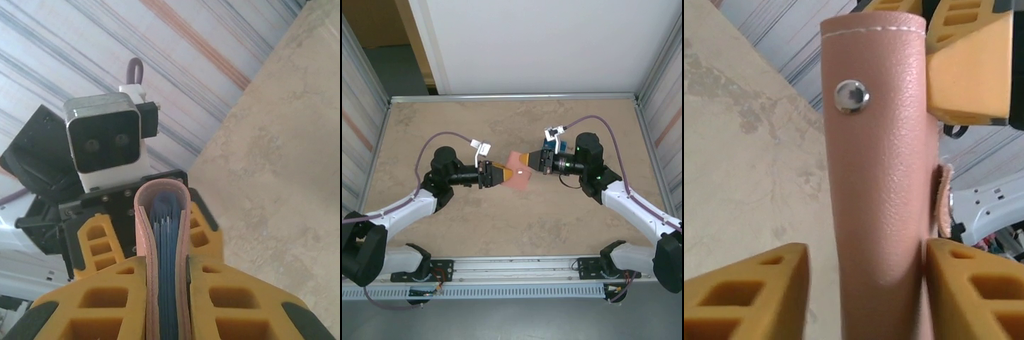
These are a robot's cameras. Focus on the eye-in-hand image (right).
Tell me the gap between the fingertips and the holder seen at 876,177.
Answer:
26 millimetres, roughly.
